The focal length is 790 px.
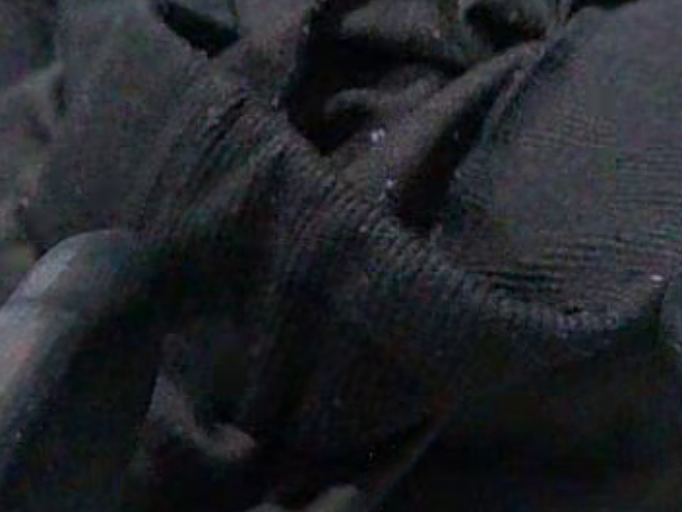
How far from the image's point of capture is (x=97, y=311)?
78mm

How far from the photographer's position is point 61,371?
0.227ft

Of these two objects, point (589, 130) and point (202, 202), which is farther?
point (589, 130)

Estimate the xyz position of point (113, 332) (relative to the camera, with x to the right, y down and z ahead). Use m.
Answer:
(-0.023, 0.008, 0.080)

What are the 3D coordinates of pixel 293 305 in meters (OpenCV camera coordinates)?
(-0.006, 0.006, 0.096)

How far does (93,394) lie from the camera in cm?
7.6

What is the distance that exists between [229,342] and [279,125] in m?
0.029

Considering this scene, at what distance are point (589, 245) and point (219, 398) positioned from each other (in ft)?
0.177

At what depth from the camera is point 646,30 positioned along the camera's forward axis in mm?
140

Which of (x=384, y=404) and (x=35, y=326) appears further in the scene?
(x=384, y=404)

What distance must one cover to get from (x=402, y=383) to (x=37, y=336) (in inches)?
1.67

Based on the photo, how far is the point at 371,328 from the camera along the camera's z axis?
9.3 cm

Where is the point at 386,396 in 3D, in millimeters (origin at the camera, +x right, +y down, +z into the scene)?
(6, 17, 97)

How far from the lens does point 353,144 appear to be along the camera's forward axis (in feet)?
0.484

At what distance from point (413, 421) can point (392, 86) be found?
0.250 feet

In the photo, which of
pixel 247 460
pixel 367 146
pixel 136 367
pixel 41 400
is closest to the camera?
pixel 41 400

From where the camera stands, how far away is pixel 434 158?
5.22 inches

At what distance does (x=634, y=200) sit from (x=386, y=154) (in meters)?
0.043

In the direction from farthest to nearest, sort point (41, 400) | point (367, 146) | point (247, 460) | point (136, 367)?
1. point (367, 146)
2. point (247, 460)
3. point (136, 367)
4. point (41, 400)

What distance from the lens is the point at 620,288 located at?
97 millimetres

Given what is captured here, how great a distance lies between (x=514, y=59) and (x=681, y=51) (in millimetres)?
31

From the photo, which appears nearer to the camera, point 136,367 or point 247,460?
point 136,367

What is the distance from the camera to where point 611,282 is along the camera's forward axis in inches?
3.88
